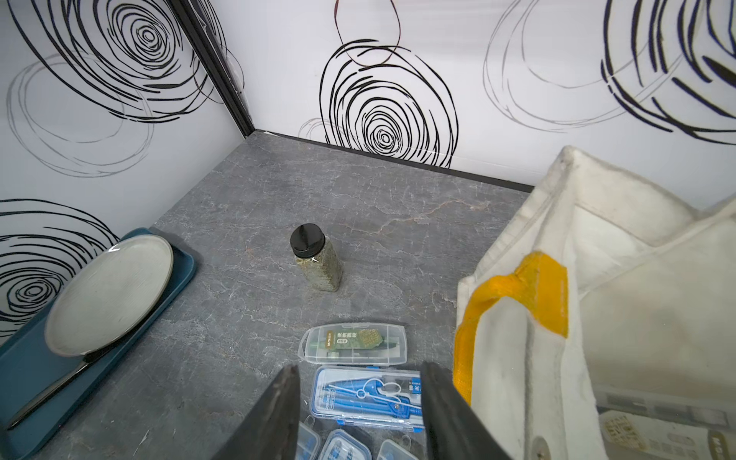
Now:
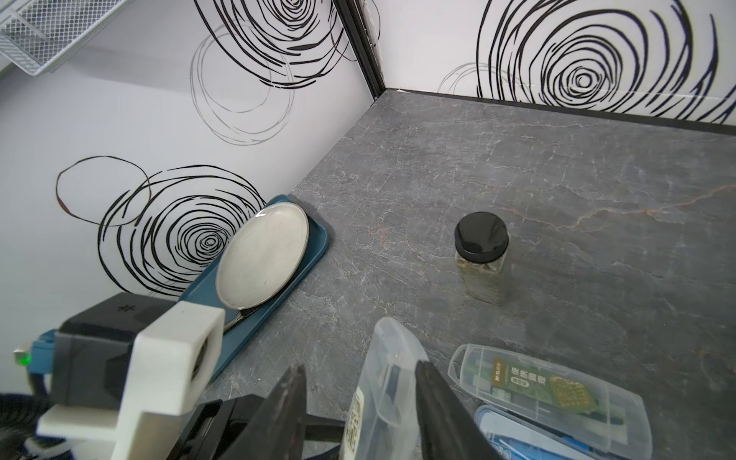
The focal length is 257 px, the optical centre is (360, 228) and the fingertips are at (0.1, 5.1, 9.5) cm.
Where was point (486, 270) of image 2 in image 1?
[314, 262]
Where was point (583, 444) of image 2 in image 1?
[376, 366]
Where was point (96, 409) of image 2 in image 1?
out of view
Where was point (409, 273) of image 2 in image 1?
[272, 282]
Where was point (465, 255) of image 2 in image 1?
[298, 254]
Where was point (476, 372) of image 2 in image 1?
[316, 346]
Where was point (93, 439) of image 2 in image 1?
out of view
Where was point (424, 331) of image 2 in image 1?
[283, 324]
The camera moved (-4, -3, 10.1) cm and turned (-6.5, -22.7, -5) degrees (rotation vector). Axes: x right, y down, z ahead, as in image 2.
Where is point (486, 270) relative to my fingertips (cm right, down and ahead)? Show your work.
In image 1: (314, 262)
Lens distortion: small
Corrected for the turn = (314, 262) rotated by (6.5, 22.7, 5) degrees = (416, 233)
Parallax in x = 416 - 486 = -70 px
Pixels from centre = 416 - 360 = 56 px
Depth = (focal length · move right - pixels from centre · move ahead) / parallax = (257 · (-4) - 56 · 10.1) / (-70) = (-1028 - 565.6) / (-70) = -1593.6 / (-70) = 22.8 cm
Right of the camera ≈ 11.3 cm
Down from the camera ≈ 3.4 cm
From the fingertips = (right, down, depth) - fingertips = (11.3, 3.4, 22.8) - (0.1, 5.1, 9.5) = (11.2, -1.7, 13.3) cm
Between the fingers? no
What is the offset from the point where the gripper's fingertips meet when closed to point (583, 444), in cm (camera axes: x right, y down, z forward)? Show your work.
In image 1: (376, 366)
Lens distortion: small
Corrected for the turn = (376, 366) rotated by (6.5, 22.7, 5) degrees = (470, 347)
Parallax in x = 470 - 583 = -113 px
Pixels from centre = 470 - 360 = 110 px
Depth = (focal length · move right - pixels from centre · move ahead) / parallax = (257 · (-4) - 110 · 10.1) / (-113) = (-1028 - 1111) / (-113) = -2139 / (-113) = 18.9 cm
Right of the camera ≈ 16.4 cm
Down from the camera ≈ 14.8 cm
From the fingertips = (right, down, depth) - fingertips = (16.4, 14.8, 18.9) - (0.1, 5.1, 9.5) = (16.3, 9.7, 9.4) cm
Between the fingers? no
